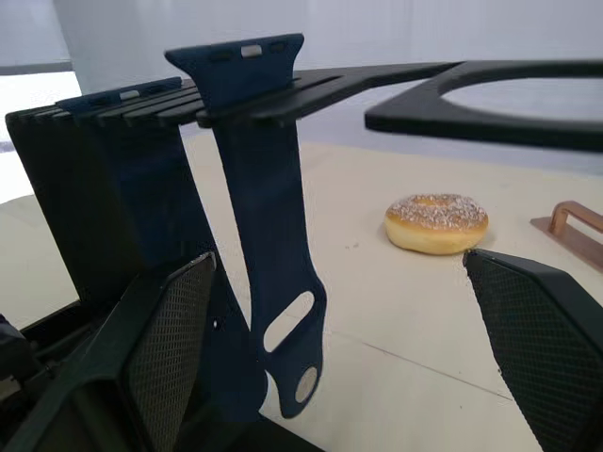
What distance separates the point at (155,335) from the camera?
6.6 cm
Find the depth of the point at (275,46).
8.4 cm
Which is closer: the point at (498,352), the point at (484,137)?
the point at (484,137)
